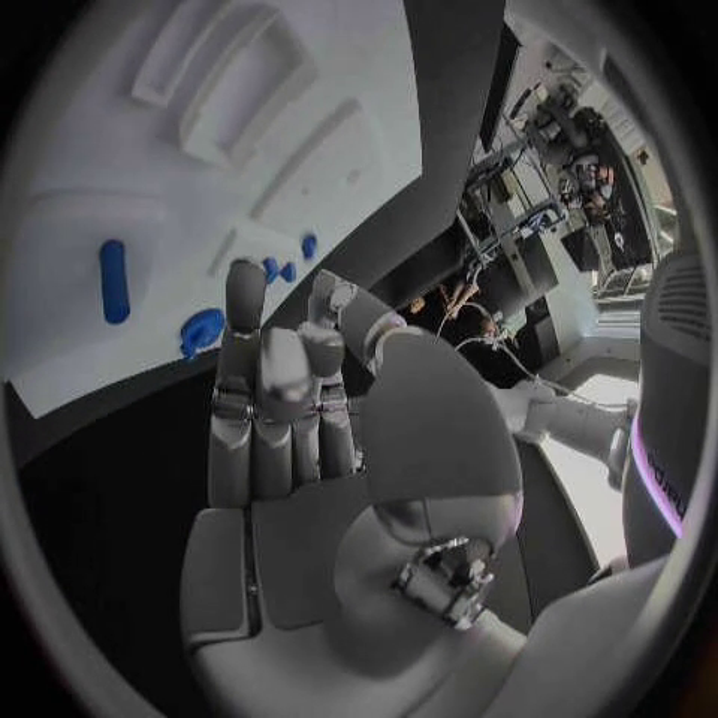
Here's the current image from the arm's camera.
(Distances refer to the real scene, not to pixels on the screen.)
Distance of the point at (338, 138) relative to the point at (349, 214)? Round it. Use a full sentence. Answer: The Euclidean distance from the point at (349, 214) to the point at (338, 138) measures 11 centimeters.
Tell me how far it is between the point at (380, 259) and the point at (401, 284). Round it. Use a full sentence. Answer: The Euclidean distance from the point at (380, 259) to the point at (401, 284) measures 120 centimeters.
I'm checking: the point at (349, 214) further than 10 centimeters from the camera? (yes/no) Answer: Yes.
